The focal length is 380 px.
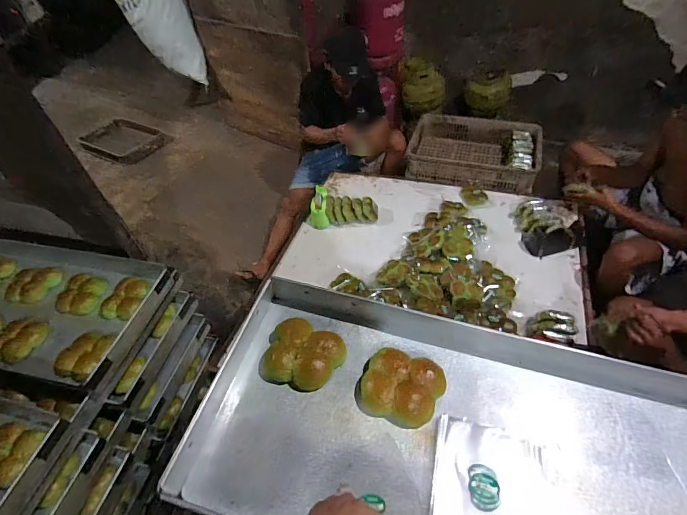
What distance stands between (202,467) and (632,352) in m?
1.07

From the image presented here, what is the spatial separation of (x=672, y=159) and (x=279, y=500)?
6.406 feet

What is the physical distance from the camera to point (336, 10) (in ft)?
7.49

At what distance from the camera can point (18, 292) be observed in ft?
3.49

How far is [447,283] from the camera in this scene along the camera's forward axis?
135.3 cm

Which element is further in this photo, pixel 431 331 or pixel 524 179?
pixel 524 179

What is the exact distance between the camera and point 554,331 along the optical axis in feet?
4.06

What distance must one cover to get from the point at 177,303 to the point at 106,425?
355 millimetres

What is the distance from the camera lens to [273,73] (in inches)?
104.46

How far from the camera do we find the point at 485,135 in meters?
2.16

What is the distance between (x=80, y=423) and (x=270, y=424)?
57.8 centimetres

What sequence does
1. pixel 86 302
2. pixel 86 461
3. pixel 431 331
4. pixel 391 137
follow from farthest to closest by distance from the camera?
1. pixel 391 137
2. pixel 86 302
3. pixel 86 461
4. pixel 431 331

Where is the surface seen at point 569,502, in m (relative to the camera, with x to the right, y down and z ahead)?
(0.300, 0.325, 0.504)

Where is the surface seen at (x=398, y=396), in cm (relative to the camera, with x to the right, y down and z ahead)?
(8.1, 20.4, 56.0)

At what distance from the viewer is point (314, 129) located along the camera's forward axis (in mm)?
2065

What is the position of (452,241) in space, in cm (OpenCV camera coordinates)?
(41.8, -6.3, 146.1)

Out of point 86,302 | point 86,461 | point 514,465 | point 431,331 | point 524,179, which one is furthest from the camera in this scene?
point 524,179

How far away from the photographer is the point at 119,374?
96.3 centimetres

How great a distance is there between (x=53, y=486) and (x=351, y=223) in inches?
51.68

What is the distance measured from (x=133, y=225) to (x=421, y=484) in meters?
2.45

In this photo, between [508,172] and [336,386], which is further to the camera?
[508,172]

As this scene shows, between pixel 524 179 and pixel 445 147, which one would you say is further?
pixel 445 147

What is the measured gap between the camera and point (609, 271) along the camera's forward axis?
1.57 metres
